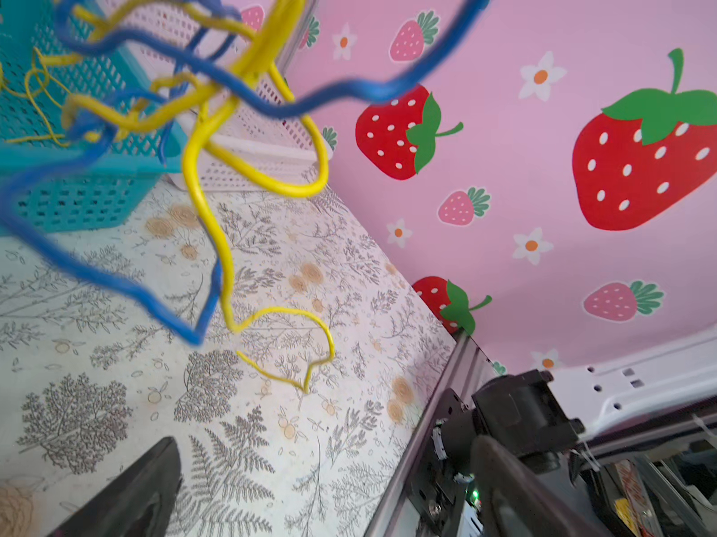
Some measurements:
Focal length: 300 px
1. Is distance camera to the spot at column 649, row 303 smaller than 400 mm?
No.
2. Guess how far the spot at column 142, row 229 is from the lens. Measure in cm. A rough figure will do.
Looks like 30 cm.
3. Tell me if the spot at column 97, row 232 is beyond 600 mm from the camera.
No.
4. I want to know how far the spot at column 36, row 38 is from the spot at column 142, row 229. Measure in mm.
Just about 257 mm.
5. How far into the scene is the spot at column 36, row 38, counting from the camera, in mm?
322 mm.
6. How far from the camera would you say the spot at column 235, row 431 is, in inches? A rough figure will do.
Looks like 10 in.
